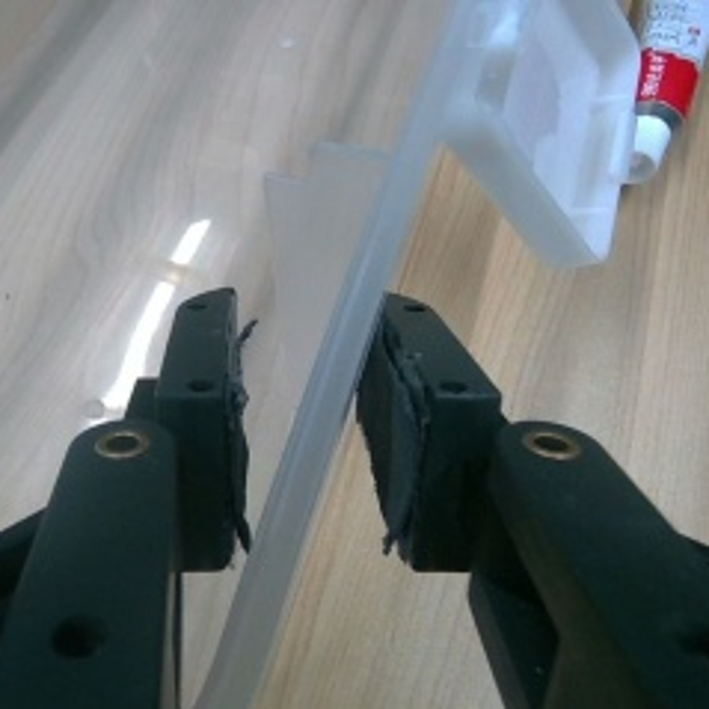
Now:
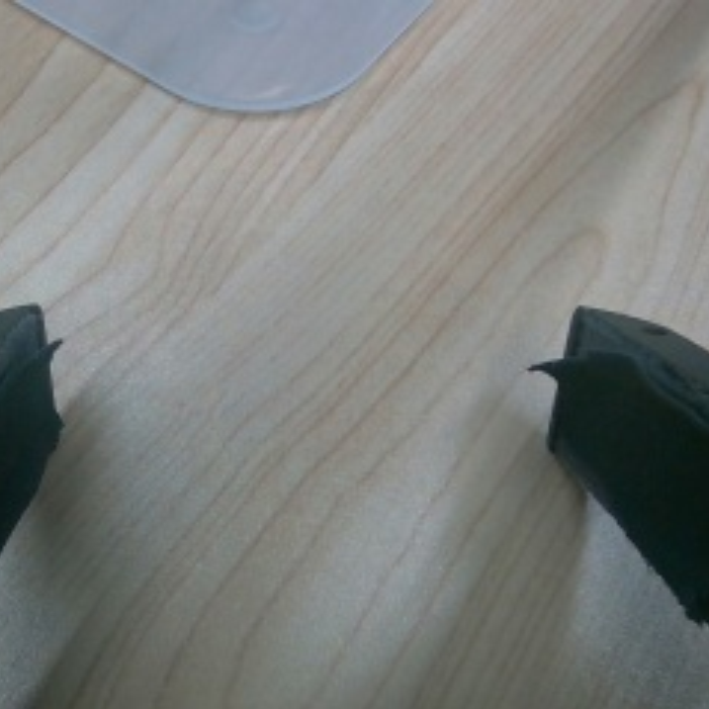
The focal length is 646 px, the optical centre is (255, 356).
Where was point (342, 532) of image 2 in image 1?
out of view
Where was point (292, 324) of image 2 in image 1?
out of view
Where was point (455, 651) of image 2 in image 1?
out of view
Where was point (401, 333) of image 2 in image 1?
out of view
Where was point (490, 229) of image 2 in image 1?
out of view
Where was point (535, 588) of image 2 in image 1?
out of view
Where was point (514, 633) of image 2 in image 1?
out of view
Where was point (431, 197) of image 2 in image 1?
out of view
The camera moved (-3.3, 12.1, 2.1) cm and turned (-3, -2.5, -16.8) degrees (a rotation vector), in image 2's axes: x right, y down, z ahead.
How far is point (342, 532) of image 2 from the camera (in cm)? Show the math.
In image 1: out of view, so can't triangulate
Estimated depth ≈ 9.6 cm
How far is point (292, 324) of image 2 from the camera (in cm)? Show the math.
In image 1: out of view, so can't triangulate
Estimated depth ≈ 11.0 cm
